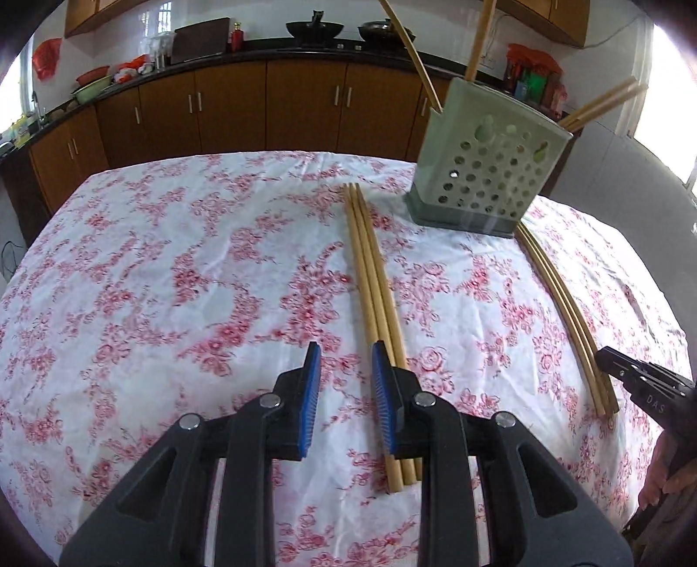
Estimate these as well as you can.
Q1. Distance of the pale green perforated utensil holder at (488, 174) relative to the spot at pixel (324, 309)?
A1. 7.1 inches.

Q2. What margin of depth does the spot at pixel (314, 186) have over the pale green perforated utensil holder at (488, 174)?
A2. 2.5 inches.

Q3. From where this photo was taken, how far away is the spot at pixel (219, 206)?
A3. 8.8 inches.

Q4. At what distance from the camera does the spot at pixel (543, 261) appear?
A4. 9.1 inches.

Q5. Please tell me whether the spot at pixel (324, 309) or the spot at pixel (412, 75) is farther from the camera.
A5. The spot at pixel (412, 75).

Q6. what is distance of the spot at pixel (397, 287) to the camera
A6. 7.3 inches.

